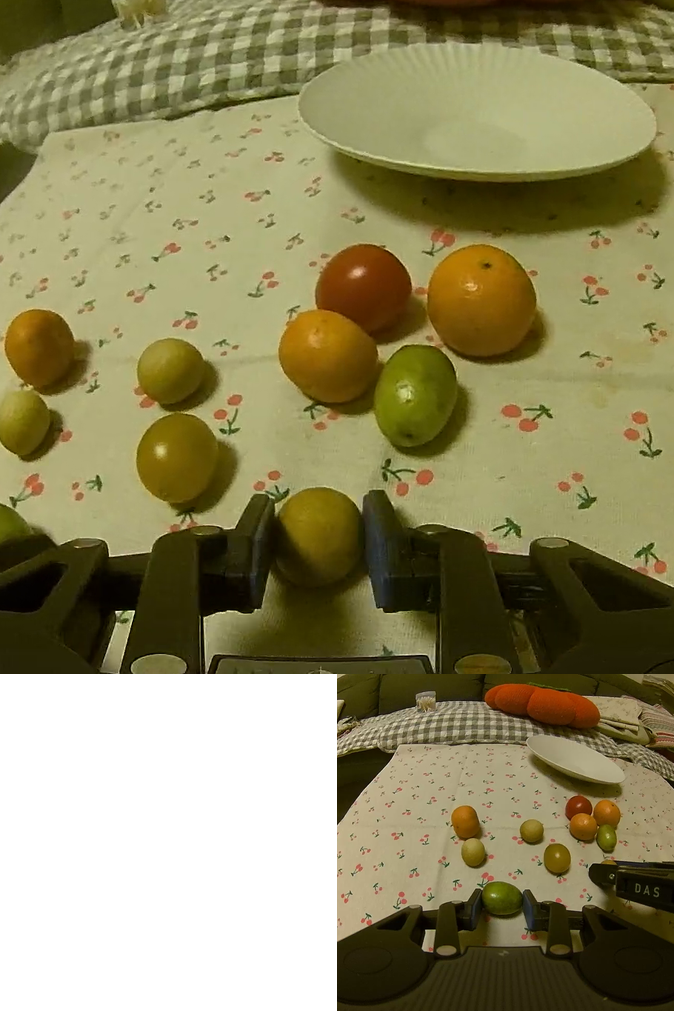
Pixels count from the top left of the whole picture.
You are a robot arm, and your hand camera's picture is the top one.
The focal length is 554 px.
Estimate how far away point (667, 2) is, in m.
0.424
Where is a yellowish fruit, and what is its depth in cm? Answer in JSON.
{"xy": [317, 533], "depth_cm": 12.7}
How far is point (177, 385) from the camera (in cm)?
21.0
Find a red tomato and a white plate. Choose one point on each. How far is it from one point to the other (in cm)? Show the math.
Red tomato: at (362, 287), depth ≈ 20.7 cm
White plate: at (478, 113), depth ≈ 33.4 cm
Gap across the image ≈ 16.9 cm
Depth gap = 33.4 − 20.7 = 12.7 cm
Straight-line distance = √(gap across the image² + depth gap²) = √(16.9² + 12.7²) = 21.1 cm
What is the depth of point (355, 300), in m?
0.208
